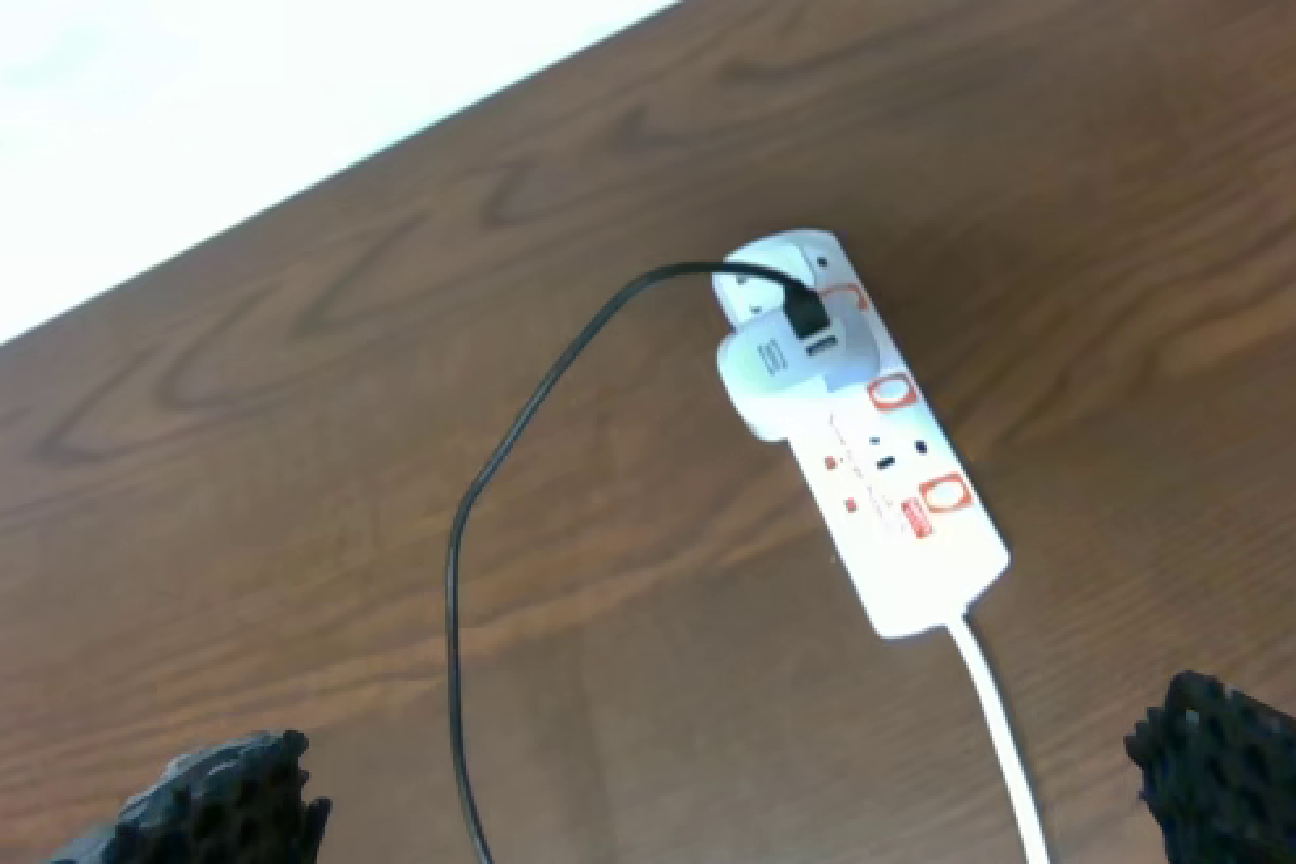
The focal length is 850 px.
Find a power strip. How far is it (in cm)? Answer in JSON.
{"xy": [915, 532], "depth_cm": 37.2}
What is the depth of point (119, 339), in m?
0.562
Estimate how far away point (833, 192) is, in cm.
46.3
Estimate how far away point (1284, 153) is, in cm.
41.1
